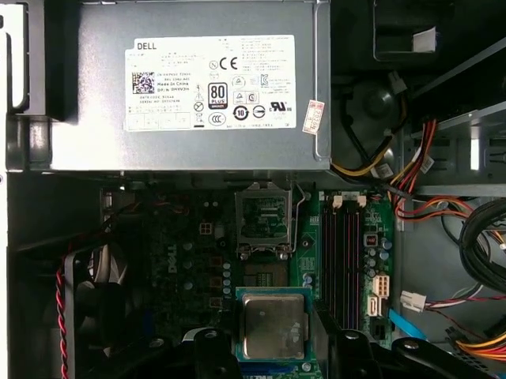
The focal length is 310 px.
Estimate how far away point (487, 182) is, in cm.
28.5
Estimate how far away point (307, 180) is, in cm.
29.3
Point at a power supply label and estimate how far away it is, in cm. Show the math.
Pixel: (188, 83)
Opposite edges: (126, 84), (295, 81)
Apparent size = sqrt((295 - 126)^2 + (84 - 81)^2) = 169 px
Physical size: about 7.7 cm
Distance from the camera = focal length * physical size / apparent size = 310 * 7.7 / 169 = 14.1 cm
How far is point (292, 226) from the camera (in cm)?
28.2
